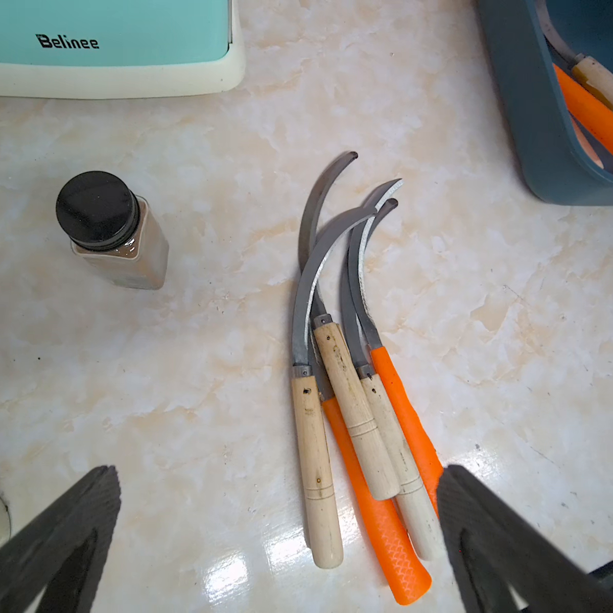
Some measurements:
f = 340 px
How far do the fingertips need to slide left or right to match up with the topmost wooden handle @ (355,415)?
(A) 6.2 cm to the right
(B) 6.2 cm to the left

A

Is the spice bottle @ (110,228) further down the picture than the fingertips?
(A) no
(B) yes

A

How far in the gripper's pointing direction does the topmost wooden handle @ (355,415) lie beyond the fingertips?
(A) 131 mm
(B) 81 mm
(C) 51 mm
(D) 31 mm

A

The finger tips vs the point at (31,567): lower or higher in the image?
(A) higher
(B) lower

A

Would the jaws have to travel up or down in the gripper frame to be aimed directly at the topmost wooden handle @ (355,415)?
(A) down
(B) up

A

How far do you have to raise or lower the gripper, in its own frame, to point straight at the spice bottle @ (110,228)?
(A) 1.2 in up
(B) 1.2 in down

A

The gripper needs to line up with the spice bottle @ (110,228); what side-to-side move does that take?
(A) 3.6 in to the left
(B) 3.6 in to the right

A

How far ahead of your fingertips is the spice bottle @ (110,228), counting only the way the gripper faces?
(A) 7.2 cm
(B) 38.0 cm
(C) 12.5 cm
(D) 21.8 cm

C

